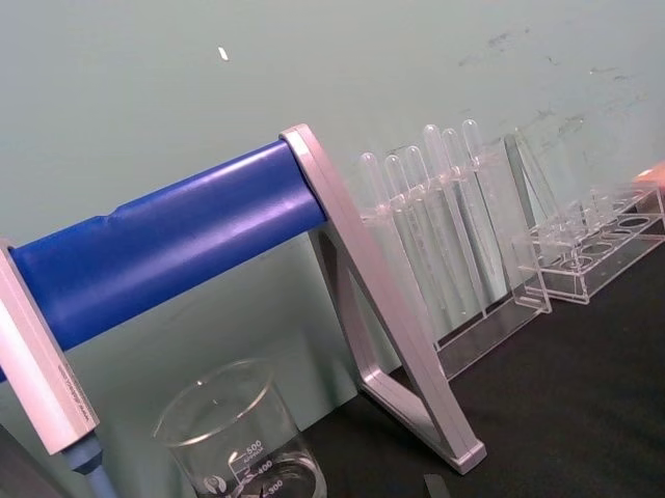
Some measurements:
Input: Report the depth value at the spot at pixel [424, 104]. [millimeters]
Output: 527
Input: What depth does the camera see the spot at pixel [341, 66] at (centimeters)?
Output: 47.9
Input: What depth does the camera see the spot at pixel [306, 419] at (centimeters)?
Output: 48.7
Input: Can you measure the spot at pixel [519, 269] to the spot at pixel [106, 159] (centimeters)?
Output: 50.8
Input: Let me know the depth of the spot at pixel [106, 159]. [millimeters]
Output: 394
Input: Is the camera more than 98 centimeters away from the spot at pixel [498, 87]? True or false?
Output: False
